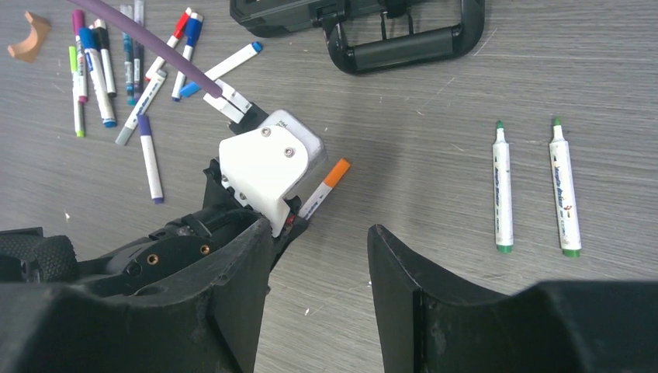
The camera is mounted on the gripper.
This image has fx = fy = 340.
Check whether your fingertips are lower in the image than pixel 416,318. No.
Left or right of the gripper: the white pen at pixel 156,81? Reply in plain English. Compared with the jaws, the white pen at pixel 156,81 is off to the left.
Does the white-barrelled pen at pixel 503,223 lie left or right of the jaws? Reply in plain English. Compared with the jaws, the white-barrelled pen at pixel 503,223 is off to the right.
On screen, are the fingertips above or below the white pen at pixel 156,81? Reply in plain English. The fingertips appear below the white pen at pixel 156,81 in the picture.
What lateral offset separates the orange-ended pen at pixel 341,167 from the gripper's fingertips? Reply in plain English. The arm's lateral step to align the jaws with the orange-ended pen at pixel 341,167 is 2.0 centimeters to the right.
